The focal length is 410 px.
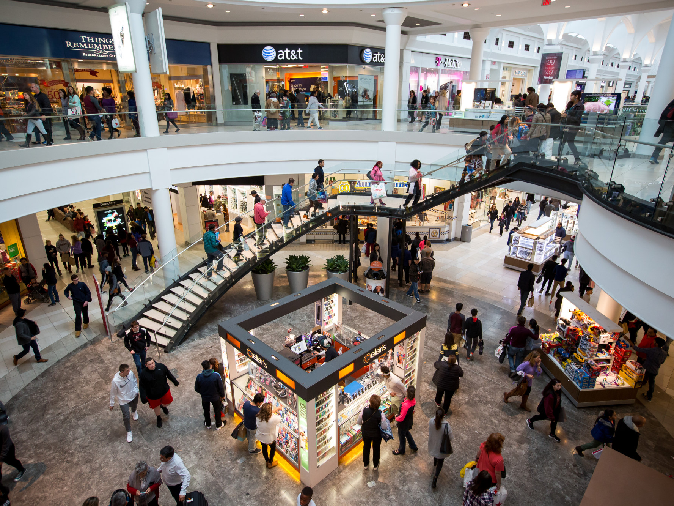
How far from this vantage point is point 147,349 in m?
10.0

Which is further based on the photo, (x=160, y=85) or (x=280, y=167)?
(x=160, y=85)

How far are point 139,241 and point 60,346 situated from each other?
206 inches

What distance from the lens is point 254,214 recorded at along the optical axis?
42.0 ft

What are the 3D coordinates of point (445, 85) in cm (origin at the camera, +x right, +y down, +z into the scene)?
(548, -847, 2048)

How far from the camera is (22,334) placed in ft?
29.2

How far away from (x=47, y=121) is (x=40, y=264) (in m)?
6.28

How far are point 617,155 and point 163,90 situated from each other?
18.4 meters

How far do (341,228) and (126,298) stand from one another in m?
9.91

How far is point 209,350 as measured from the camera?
9974 millimetres

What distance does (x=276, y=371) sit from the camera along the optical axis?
20.6ft

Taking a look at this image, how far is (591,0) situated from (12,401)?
19.5 m

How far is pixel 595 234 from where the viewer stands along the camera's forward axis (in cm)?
706

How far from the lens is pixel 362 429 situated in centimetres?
632

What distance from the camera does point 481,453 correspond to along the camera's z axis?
223 inches

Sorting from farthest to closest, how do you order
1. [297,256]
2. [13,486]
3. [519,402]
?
[297,256] → [519,402] → [13,486]

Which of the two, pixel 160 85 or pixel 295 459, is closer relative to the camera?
pixel 295 459

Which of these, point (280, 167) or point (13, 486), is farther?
point (280, 167)

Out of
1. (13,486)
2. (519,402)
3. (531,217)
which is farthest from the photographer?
(531,217)

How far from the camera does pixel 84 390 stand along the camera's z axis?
8488 mm

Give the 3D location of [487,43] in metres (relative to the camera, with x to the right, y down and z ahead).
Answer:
(10.86, -15.08, 29.05)

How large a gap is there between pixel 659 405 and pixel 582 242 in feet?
12.6

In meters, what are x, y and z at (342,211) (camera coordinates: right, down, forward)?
(0.17, -1.30, 12.57)
